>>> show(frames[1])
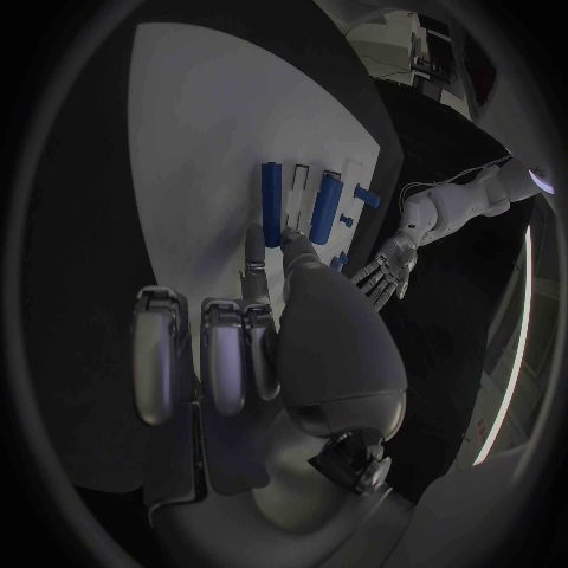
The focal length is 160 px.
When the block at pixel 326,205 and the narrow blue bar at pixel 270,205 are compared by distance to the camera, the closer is the narrow blue bar.
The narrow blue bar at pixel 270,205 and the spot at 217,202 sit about 0.040 m from each other.
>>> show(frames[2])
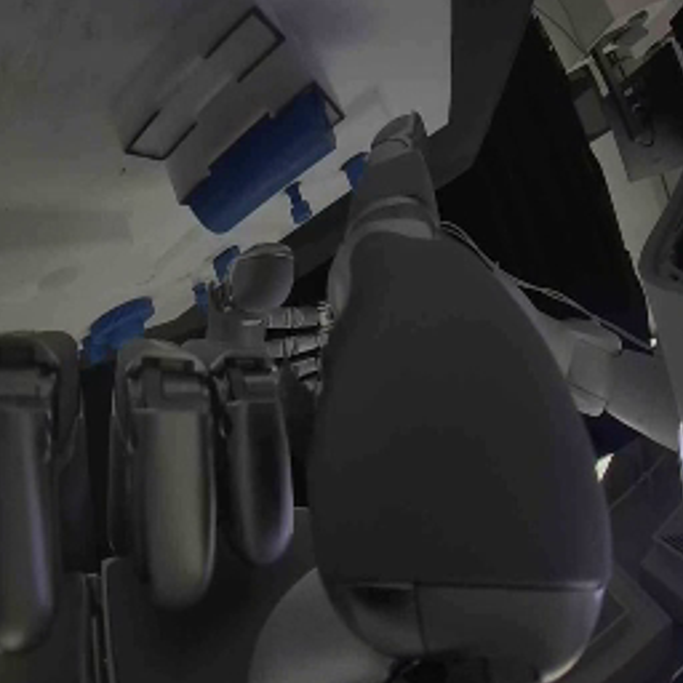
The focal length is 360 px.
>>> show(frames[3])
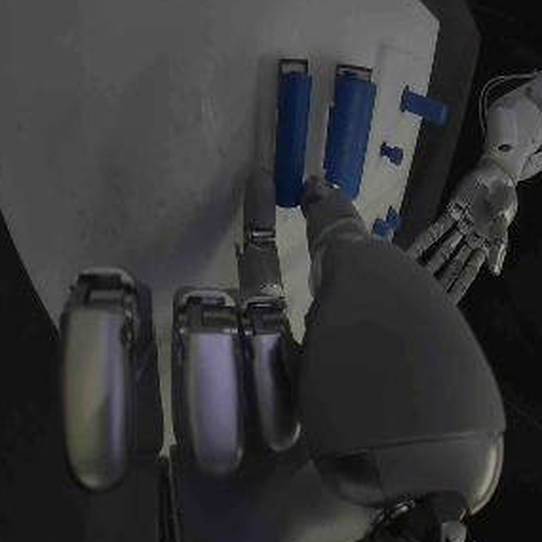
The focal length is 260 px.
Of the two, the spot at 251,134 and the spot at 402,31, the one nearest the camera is the spot at 251,134.
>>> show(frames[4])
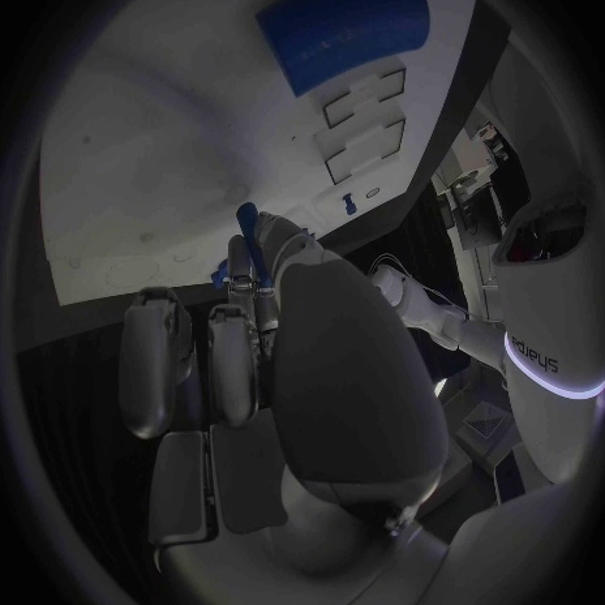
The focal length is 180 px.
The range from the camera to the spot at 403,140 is 0.137 m.
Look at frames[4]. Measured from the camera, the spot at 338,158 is 0.112 m away.
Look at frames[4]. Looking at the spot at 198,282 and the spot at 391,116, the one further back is the spot at 198,282.
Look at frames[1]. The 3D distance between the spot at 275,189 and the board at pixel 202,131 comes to 0.060 m.
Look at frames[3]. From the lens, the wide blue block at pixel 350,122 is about 0.130 m away.
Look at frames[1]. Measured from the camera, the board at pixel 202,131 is 0.073 m away.
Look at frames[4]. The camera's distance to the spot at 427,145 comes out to 0.155 m.
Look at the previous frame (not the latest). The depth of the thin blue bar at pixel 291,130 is 0.115 m.
